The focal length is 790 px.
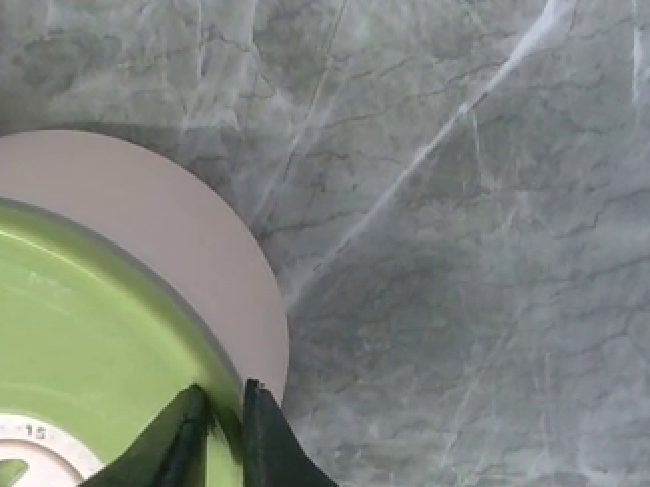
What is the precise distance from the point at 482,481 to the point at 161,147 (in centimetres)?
13.2

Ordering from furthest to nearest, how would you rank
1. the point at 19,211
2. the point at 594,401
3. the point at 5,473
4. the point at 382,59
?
the point at 594,401 > the point at 382,59 > the point at 5,473 > the point at 19,211

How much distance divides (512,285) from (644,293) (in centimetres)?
3.2

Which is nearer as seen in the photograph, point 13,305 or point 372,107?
point 13,305

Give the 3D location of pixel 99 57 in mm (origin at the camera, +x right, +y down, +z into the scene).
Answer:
(-56, -46, 193)

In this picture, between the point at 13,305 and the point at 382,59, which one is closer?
the point at 13,305

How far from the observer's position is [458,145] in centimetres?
19.4

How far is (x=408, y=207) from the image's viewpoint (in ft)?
0.660

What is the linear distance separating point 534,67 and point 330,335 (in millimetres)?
85

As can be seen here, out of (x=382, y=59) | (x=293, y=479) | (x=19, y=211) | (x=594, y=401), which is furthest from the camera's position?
(x=594, y=401)

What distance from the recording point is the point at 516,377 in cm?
21.7

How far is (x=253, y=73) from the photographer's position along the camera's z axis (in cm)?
19.2

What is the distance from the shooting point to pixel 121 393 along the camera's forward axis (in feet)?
0.488

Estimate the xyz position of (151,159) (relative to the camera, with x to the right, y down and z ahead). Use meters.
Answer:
(-0.043, -0.021, 0.194)

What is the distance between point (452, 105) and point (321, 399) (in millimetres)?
89

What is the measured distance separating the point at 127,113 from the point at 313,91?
47 millimetres

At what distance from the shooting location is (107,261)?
0.462 feet

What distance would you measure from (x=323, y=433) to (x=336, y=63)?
10.5 cm

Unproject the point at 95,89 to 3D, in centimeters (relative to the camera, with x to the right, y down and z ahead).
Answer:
(-5.8, -3.9, 19.6)

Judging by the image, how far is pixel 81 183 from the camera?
0.163m

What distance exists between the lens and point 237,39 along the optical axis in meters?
0.189

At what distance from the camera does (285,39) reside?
0.188 m

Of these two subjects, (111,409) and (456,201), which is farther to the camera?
(456,201)
